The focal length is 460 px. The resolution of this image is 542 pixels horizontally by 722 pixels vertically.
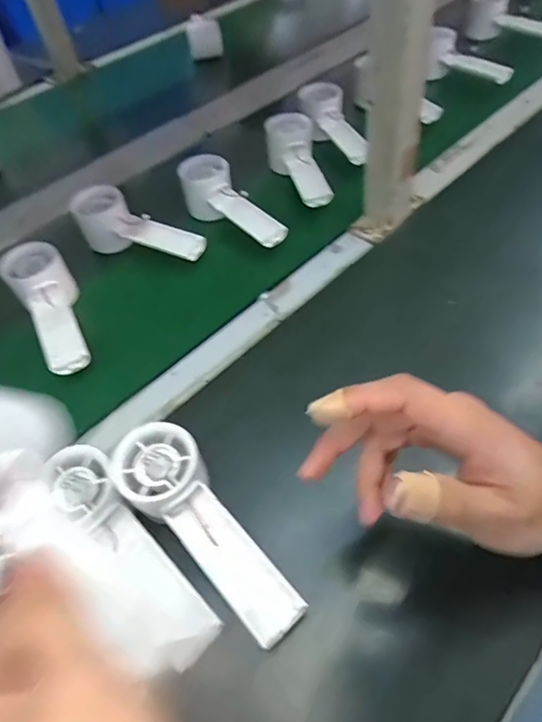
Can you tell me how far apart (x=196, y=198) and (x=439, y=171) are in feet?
1.006

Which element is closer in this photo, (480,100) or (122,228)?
(122,228)

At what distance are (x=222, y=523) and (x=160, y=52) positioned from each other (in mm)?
871

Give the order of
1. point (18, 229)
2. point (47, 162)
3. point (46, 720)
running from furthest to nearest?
1. point (47, 162)
2. point (18, 229)
3. point (46, 720)

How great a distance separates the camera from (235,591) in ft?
0.924

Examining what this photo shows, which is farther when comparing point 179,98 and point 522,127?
point 179,98

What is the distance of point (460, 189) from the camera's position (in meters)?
0.538

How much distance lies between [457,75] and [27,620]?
0.845m

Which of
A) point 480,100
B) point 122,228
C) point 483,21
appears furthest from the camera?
point 483,21

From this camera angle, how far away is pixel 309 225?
0.567 metres

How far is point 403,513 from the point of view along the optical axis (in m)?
0.188

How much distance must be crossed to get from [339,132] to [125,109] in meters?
0.528

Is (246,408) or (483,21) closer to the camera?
(246,408)

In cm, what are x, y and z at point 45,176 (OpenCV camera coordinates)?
(-45.7, -37.4, 94.0)

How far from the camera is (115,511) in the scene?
312mm

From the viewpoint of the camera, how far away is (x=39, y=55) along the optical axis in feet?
2.854

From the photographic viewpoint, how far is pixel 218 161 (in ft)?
1.783

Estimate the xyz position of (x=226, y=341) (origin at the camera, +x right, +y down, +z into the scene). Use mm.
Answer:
(-45, -20, 469)

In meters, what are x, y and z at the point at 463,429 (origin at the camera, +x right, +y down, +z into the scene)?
(0.086, 0.031, 0.207)

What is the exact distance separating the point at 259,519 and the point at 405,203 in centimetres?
40.3

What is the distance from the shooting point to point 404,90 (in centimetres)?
41.5

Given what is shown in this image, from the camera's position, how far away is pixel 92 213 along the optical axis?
0.518 metres
